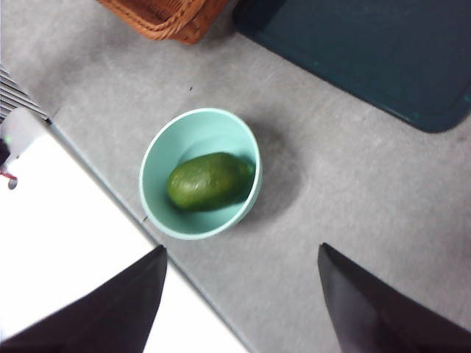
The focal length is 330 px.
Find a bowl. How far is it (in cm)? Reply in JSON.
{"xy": [207, 130], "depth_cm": 33.2}
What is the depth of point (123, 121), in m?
0.414
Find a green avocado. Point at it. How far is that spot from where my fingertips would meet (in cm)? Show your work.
Where the fingertips would meet: at (243, 255), depth ≈ 12.3 cm
Green avocado: at (215, 180), depth ≈ 29.4 cm
Ahead = object depth − fingertip depth = 29.4 − 12.3 = 17.1 cm
Right of the fingertips ≈ -2.4 cm
Down from the fingertips ≈ -2.5 cm
Total distance = √(ahead² + right² + down²) = √(17.1² + (-2.4)² + (-2.5)²) = 17.4 cm
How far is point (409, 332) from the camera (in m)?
0.069
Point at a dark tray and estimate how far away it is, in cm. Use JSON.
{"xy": [398, 54], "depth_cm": 31.0}
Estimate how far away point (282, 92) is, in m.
0.347
